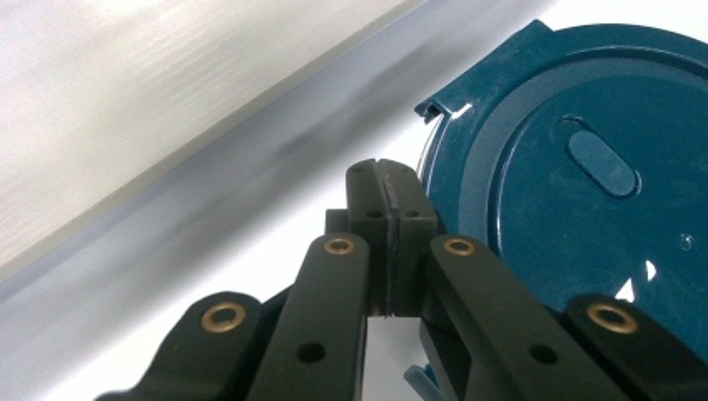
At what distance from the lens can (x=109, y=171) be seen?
0.15 meters

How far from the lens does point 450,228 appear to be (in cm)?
10.9

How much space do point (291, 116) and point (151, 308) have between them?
0.335ft

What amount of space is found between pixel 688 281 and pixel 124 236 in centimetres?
20.7

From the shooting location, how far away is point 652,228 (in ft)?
0.40

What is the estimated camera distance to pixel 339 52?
0.18m

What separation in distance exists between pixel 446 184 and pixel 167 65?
0.436 ft

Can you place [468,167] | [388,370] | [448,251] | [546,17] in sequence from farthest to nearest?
[546,17]
[388,370]
[468,167]
[448,251]

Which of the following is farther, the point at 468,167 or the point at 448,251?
the point at 468,167

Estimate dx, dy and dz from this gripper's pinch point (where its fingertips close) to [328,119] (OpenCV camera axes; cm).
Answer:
(-1.7, -3.4, 6.7)

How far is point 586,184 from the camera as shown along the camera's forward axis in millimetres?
121

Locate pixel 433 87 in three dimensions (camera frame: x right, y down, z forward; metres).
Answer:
(0.041, -0.058, 0.186)

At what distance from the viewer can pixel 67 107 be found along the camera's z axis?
15.0 centimetres

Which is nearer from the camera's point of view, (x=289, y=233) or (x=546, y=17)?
(x=289, y=233)

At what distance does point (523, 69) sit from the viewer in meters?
0.12

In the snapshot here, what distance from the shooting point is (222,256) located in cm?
15.3

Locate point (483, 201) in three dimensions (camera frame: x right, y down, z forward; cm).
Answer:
(4.1, 0.0, 11.4)

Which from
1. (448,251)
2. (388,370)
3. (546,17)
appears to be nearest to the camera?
(448,251)

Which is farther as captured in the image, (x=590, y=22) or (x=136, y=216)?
(x=590, y=22)

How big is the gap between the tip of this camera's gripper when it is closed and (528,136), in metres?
0.06

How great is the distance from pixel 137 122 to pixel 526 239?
0.16 meters

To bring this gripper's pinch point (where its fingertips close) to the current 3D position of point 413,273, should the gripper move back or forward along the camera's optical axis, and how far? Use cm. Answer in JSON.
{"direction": "back", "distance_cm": 2.1}

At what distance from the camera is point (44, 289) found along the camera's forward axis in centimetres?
14.1

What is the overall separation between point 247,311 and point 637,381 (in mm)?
58

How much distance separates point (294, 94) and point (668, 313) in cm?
16.8

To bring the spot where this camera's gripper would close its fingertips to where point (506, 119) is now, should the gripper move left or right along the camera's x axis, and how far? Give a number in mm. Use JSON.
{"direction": "right", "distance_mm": 45}

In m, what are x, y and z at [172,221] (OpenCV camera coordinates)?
(-0.077, 0.009, 0.154)
